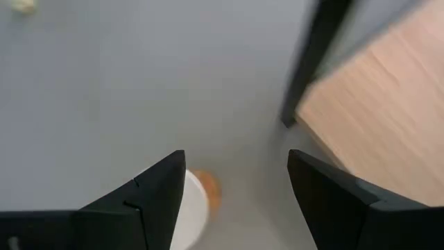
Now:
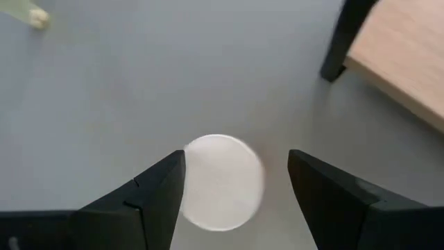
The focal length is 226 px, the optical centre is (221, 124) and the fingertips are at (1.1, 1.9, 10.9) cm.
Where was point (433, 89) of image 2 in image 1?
[357, 158]
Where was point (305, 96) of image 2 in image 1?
[263, 134]
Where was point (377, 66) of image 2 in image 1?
[319, 129]
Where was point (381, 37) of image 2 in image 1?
[327, 105]
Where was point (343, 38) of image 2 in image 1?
[296, 92]
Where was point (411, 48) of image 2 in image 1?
[348, 120]
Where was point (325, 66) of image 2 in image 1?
[283, 112]
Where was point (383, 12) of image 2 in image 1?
[333, 85]
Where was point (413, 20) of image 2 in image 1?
[353, 96]
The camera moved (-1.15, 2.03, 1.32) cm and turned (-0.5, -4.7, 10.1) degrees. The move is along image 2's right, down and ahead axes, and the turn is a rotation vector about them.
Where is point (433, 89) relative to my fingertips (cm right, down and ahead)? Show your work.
Same point in image 1: (357, 158)
Lens distortion: small
With the camera's turn undone = (357, 158) rotated by (0.5, 4.7, -10.1) degrees = (387, 130)
Parallax in x = 387 − 433 = -46 px
Pixels from centre = 387 − 221 = 166 px
Depth = (focal length × move right − pixels from centre × move ahead) ÷ parallax = (226 × (-1.15) − 166 × 1.32) ÷ (-46) = (-259.9 − 219.12) ÷ (-46) = -479.02 ÷ (-46) = 10.4 cm
Right of the camera ≈ 10.0 cm
Down from the camera ≈ -1.6 cm
From the fingertips = (right, down, depth) − fingertips = (10.0, -1.6, 10.4) − (1.1, 1.9, 10.9) = (8.9, -3.5, -0.5) cm
Between the fingers? no
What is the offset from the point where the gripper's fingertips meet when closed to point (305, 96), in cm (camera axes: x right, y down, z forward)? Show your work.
Same point in image 1: (263, 134)
Lens distortion: small
With the camera's turn undone = (263, 134) rotated by (0.5, 4.7, -10.1) degrees = (283, 123)
Parallax in y = 123 − 96 = 27 px
Pixels from centre = 123 − 124 = -1 px
Depth = (focal length × move down − pixels from centre × move ahead) ÷ parallax = (226 × 2.03 − (-1) × 1.32) ÷ 27 = (458.78 − (-1.32)) ÷ 27 = 460.1 ÷ 27 = 17.0 cm
Right of the camera = (x − centre x) × depth ÷ focal length = (305 − 221) × 17.0 ÷ 226 = 6.3 cm
Down from the camera = (y − centre y) × depth ÷ focal length = (96 − 124) × 17.0 ÷ 226 = -2.1 cm
From the fingertips = (right, down, depth) − fingertips = (6.3, -2.1, 17.0) − (1.1, 1.9, 10.9) = (5.2, -4.0, 6.1) cm
Between the fingers? no
